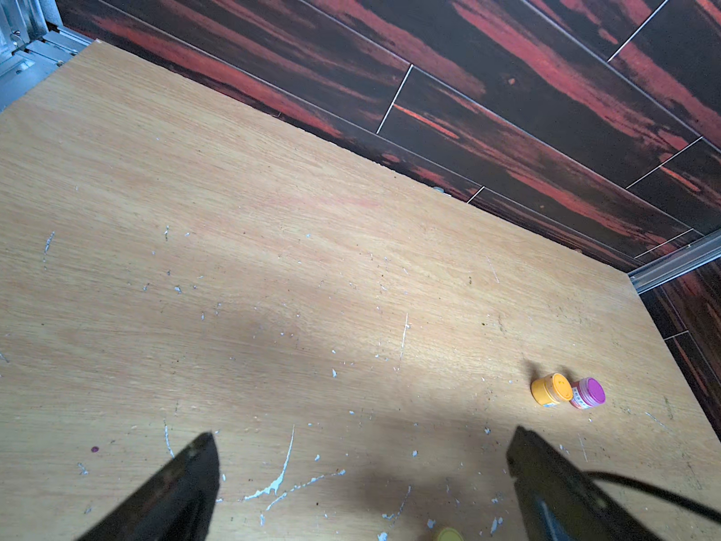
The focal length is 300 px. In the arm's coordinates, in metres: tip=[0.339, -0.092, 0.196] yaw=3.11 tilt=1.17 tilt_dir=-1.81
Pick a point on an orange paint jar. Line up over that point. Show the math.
Orange paint jar: at (550, 389)
Where the gripper would land: (255, 489)
Offset right in the picture ≈ 0.332 m
Offset up in the picture ≈ 0.104 m
Picture right, in the arm's axes = (cos(yaw), sin(yaw)) = (cos(3.11), sin(3.11)) = (-1.000, 0.032)
Picture up, in the arm's axes = (-sin(yaw), cos(yaw)) = (-0.032, -1.000)
Move = offset right * picture right + offset up * picture up = 0.332 * (-1.000, 0.032) + 0.104 * (-0.032, -1.000) = (-0.335, -0.093) m
New position = tip + move = (0.339, -0.092) + (-0.335, -0.093) = (0.004, -0.185) m
Distance to move = sqrt((-0.335)^2 + (-0.093)^2) = 0.348 m
Lined up to begin with (within 0.02 m)? 0.348 >= 0.02, so no
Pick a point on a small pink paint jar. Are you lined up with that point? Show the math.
Small pink paint jar: at (589, 395)
Where the gripper would land: (255, 489)
Offset right in the picture ≈ 0.405 m
Offset up in the picture ≈ 0.105 m
Picture right, in the arm's axes = (cos(yaw), sin(yaw)) = (cos(3.11), sin(3.11)) = (-1.000, 0.032)
Picture up, in the arm's axes = (-sin(yaw), cos(yaw)) = (-0.032, -1.000)
Move = offset right * picture right + offset up * picture up = 0.405 * (-1.000, 0.032) + 0.105 * (-0.032, -1.000) = (-0.408, -0.092) m
New position = tip + move = (0.339, -0.092) + (-0.408, -0.092) = (-0.069, -0.184) m
Distance to move = sqrt((-0.408)^2 + (-0.092)^2) = 0.418 m
Lined up (within 0.02 m)? 0.418 >= 0.02, so no
